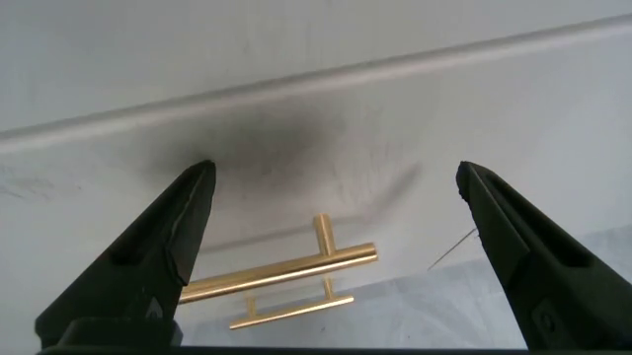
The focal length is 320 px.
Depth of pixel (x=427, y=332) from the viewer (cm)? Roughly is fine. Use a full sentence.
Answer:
Seen from the camera, pixel (x=427, y=332) lies at a depth of 57 cm.
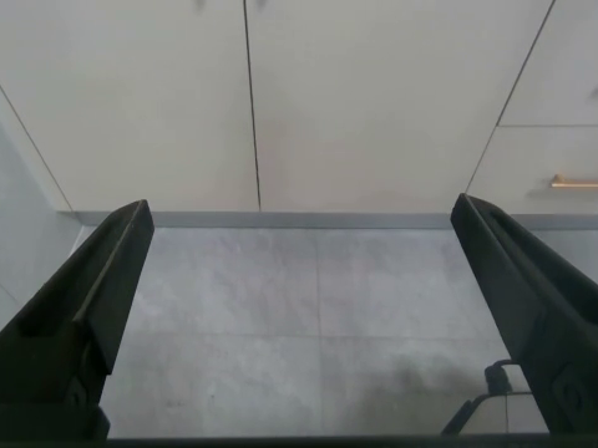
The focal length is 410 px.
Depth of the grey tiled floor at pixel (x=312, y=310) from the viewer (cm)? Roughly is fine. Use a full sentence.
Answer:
Seen from the camera, the grey tiled floor at pixel (x=312, y=310) lies at a depth of 86 cm.
